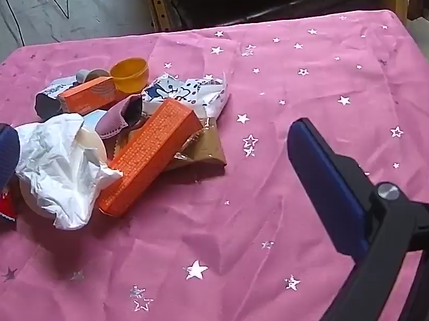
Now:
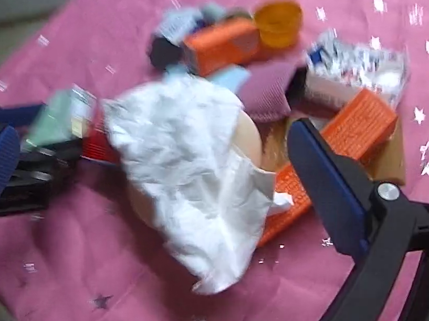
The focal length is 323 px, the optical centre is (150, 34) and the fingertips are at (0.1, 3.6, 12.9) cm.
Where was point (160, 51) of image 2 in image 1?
[41, 103]
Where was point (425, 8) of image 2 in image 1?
[259, 43]
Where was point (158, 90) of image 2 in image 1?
[36, 124]
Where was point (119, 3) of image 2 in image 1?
[18, 79]
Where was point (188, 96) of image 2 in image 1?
[51, 120]
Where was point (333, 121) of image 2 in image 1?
[147, 122]
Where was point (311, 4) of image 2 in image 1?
[161, 60]
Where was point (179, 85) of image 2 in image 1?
[50, 119]
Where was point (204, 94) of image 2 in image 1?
[61, 117]
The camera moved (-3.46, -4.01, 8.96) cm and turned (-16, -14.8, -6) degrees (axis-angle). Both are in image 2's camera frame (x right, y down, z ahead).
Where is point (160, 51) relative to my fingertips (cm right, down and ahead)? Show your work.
In image 1: (41, 103)
Lens distortion: too large to triangulate
Depth ≈ 25.6 cm
Right of the camera = (x − centre x) × depth / focal length = (160 − 150) × 25.6 / 323 = 0.8 cm
Down from the camera = (y − centre y) × depth / focal length = (51 − 34) × 25.6 / 323 = 1.3 cm
Offset = (right, down, depth) − fingertips = (0.8, 1.3, 25.6) − (0.1, 3.6, 12.9) = (0.7, -2.3, 12.7) cm
Between the fingers? no
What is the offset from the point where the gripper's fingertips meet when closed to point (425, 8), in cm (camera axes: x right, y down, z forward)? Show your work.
In image 1: (259, 43)
Lens distortion: too large to triangulate
Depth ≈ 20.7 cm
Right of the camera ≈ 24.3 cm
Down from the camera ≈ -2.3 cm
Offset = (right, down, depth) − fingertips = (24.3, -2.3, 20.7) − (0.1, 3.6, 12.9) = (24.2, -5.9, 7.8) cm
Between the fingers? no
